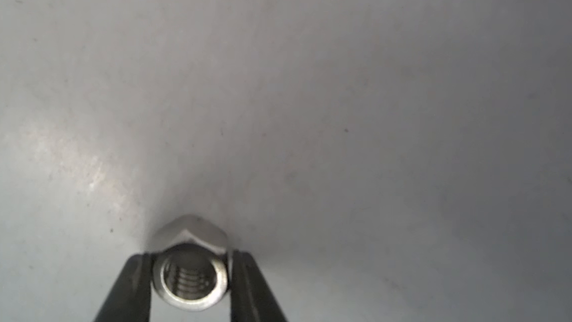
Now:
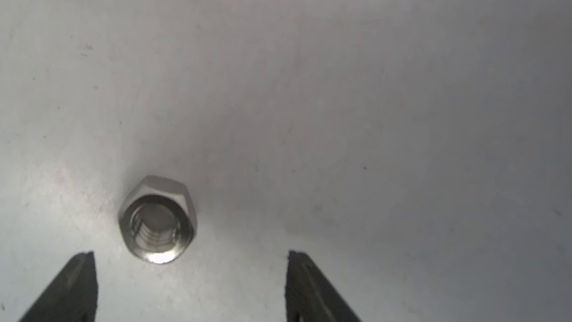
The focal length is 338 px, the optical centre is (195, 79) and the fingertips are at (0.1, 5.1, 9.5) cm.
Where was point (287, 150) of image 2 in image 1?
[256, 110]
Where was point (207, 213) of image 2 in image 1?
[167, 182]
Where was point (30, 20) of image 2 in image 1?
out of view
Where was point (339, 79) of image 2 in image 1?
[318, 26]
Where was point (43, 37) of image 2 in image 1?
out of view
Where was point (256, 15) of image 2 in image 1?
out of view
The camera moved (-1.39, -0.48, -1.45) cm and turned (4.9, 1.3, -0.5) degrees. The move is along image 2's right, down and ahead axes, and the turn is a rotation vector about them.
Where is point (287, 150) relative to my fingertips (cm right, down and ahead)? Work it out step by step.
In image 1: (256, 110)
Lens distortion: small
With the camera's turn undone = (256, 110) rotated by (-4.9, -1.3, 0.5) degrees = (248, 140)
Shift in x = 248 - 287 = -39 px
Pixels from centre = 248 - 195 = 53 px
Depth = (focal length * move right - pixels from centre * move ahead) / shift = (338 * (-1.39) - 53 * (-1.45)) / (-39) = (-469.82 - (-76.85)) / (-39) = -392.97 / (-39) = 10.1 cm
Right of the camera = (x - centre x) * depth / focal length = (287 - 195) * 10.1 / 338 = 2.7 cm
Down from the camera = (y - centre y) * depth / focal length = (150 - 79) * 10.1 / 338 = 2.1 cm
Offset = (right, down, depth) - fingertips = (2.7, 2.1, 10.1) - (0.1, 5.1, 9.5) = (2.6, -3.0, 0.6) cm
Would the fingertips close on that exact spot? no
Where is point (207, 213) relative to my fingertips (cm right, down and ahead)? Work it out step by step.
In image 1: (167, 182)
Lens distortion: small
With the camera's turn undone = (167, 182) rotated by (-4.9, -1.3, 0.5) degrees = (157, 214)
Shift in x = 157 - 207 = -50 px
Pixels from centre = 157 - 195 = -38 px
Depth = (focal length * move right - pixels from centre * move ahead) / shift = (338 * (-1.39) - (-38) * (-1.45)) / (-50) = (-469.82 - 55.1) / (-50) = -524.92 / (-50) = 10.5 cm
Right of the camera ≈ 0.4 cm
Down from the camera ≈ 3.9 cm
Offset = (right, down, depth) - fingertips = (0.4, 3.9, 10.5) - (0.1, 5.1, 9.5) = (0.3, -1.2, 1.0) cm
Would the fingertips close on that exact spot? maybe
